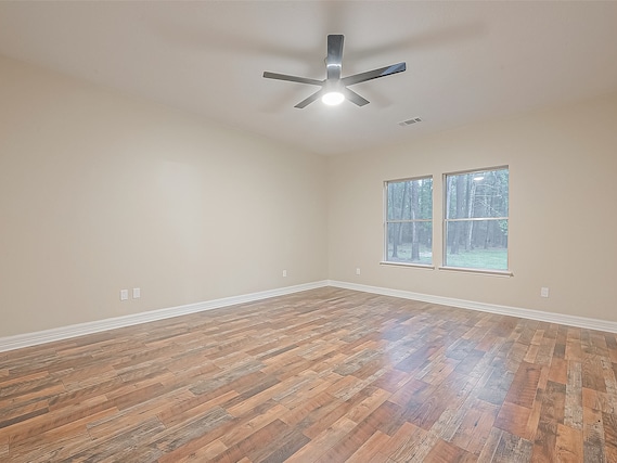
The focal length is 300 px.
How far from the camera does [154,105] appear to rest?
3.97 m

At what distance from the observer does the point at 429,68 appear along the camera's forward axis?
2.93 m

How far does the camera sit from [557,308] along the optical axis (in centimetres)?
370

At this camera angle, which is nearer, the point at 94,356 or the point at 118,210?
the point at 94,356

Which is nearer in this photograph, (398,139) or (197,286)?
(197,286)

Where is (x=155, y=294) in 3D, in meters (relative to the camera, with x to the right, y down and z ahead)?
(-2.02, 0.83, 4.00)

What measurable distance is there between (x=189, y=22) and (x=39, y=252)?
9.00ft

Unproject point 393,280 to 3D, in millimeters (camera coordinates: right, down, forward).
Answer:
(1566, 899, 5403)

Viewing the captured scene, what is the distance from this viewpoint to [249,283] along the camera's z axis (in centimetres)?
505

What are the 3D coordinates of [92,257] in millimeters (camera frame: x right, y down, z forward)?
(-2470, 299, 3495)

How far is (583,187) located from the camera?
3.54 m

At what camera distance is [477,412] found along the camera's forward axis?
186 cm

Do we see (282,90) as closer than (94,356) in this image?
No

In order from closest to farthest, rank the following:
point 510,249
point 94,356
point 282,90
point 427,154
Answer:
point 94,356 → point 282,90 → point 510,249 → point 427,154

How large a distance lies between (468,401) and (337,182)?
490 cm

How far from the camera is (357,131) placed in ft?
15.9

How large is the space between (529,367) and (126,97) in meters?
5.17

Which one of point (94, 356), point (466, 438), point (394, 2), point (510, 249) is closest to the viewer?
point (466, 438)

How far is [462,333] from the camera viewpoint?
332cm

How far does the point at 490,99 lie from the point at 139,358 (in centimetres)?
477

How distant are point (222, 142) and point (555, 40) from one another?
13.5 feet

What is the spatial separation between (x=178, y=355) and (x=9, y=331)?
1.72 m

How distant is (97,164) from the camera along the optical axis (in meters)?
3.53
